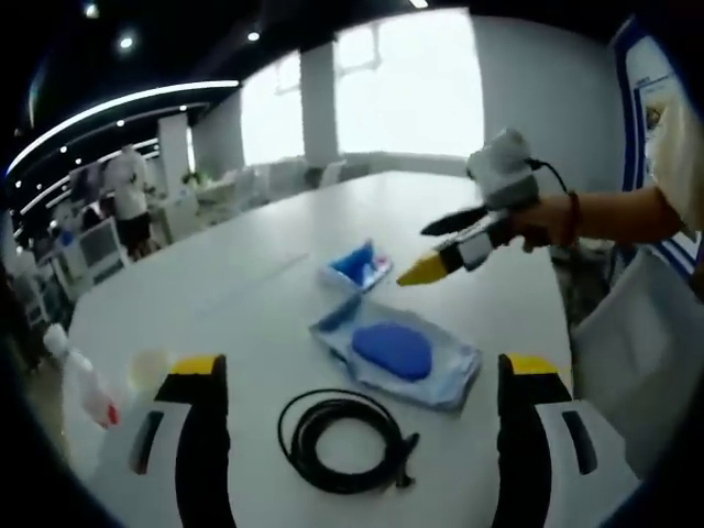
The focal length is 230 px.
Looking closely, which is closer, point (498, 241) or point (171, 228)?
point (498, 241)

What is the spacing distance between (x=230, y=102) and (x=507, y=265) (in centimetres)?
526.2

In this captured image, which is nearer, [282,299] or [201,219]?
[282,299]

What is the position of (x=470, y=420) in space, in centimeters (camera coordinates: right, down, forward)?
(11.2, 16.8, 17.8)

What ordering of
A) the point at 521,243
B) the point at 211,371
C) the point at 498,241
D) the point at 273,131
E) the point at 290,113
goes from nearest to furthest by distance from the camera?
the point at 211,371 < the point at 498,241 < the point at 521,243 < the point at 290,113 < the point at 273,131

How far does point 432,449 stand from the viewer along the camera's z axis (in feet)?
0.518

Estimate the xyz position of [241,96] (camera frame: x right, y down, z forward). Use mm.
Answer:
(-2273, -3069, 3206)

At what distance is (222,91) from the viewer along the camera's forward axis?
3357 mm

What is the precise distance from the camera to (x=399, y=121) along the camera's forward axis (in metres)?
2.166

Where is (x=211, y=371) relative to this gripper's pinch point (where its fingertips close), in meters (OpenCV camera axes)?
(-0.059, -0.004, -0.051)

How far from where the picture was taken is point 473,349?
0.250m

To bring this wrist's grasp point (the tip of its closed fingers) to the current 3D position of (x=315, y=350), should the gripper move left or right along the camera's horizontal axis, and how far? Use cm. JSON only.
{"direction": "left", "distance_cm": 5.8}

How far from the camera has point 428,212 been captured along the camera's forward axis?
81.4 cm

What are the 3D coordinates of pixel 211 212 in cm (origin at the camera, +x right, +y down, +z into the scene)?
(-190.4, -57.6, 249.8)

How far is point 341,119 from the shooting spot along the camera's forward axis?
2505 millimetres

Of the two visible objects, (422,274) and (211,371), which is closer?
(211,371)

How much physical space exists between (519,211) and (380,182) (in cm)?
136.8

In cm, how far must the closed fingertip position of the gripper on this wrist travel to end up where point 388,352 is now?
16.3

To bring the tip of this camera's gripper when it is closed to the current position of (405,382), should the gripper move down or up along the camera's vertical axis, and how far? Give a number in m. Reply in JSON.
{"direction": "down", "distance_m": 0.089}

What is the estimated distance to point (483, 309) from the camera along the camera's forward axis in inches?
13.17

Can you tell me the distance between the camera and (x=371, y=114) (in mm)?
2294

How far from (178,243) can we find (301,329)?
0.753 metres

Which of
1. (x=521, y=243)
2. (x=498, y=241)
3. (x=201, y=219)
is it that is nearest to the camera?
(x=498, y=241)

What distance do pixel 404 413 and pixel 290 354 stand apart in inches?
6.39

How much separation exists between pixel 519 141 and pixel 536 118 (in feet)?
7.055

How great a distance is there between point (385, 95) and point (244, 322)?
2616 mm

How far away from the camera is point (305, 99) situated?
2.584 meters
